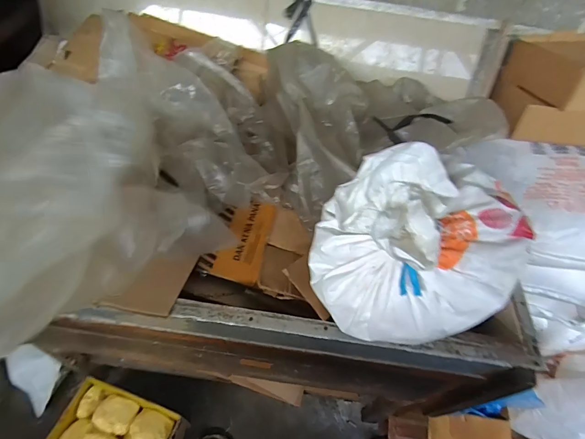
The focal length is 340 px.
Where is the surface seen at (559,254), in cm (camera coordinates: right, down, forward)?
(65.4, 8.5, 82.6)

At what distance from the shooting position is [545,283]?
0.931 meters

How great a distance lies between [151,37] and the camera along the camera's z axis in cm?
91.1

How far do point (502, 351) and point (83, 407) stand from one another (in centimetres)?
127.1

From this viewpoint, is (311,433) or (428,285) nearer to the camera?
(428,285)

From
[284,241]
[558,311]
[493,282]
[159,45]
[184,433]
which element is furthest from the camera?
[184,433]

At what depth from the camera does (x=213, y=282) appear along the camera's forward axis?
693 millimetres

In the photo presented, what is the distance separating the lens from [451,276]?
1.467 feet

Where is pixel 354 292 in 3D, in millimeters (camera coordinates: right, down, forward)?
(95, 111, 513)

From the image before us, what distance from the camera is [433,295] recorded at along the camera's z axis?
0.462 m

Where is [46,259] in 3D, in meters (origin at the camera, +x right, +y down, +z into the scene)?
(-0.268, 0.043, 0.366)

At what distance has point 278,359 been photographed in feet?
2.379

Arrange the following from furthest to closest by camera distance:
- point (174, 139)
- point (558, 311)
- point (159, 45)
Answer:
point (558, 311) → point (159, 45) → point (174, 139)

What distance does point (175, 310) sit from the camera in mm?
578

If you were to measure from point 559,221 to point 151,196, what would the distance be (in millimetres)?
926

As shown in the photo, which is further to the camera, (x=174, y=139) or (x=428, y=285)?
(x=174, y=139)

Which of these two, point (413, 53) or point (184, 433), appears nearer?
point (413, 53)

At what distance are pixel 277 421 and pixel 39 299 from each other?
1.163 meters

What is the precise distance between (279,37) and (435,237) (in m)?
0.836

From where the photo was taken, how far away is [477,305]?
465 mm

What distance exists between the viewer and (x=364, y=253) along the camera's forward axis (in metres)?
0.497

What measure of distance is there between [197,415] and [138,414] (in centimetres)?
22.7

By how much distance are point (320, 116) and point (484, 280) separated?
0.522 m
